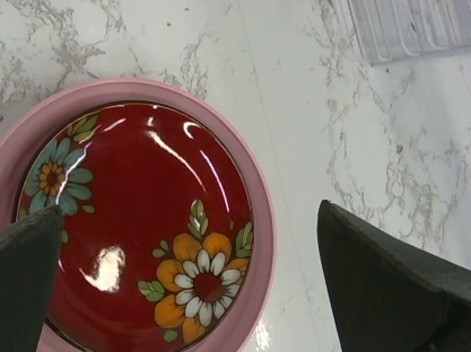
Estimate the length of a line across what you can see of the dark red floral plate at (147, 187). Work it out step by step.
Real size ≈ 15.4 cm
Edge pixels: (100, 109), (178, 351)
Size in the image = sqrt((178 - 100)^2 + (351 - 109)^2) = 254 px
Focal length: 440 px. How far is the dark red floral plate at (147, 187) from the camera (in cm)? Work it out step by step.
Distance from the camera = focal length * real size / size in the image = 440 * 15.4 / 254 = 26.7 cm
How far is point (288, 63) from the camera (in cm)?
38.5
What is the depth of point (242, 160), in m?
0.313
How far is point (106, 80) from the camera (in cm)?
26.8
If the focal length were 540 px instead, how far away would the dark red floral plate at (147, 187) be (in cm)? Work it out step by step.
Distance from the camera = focal length * real size / size in the image = 540 * 15.4 / 254 = 32.7 cm
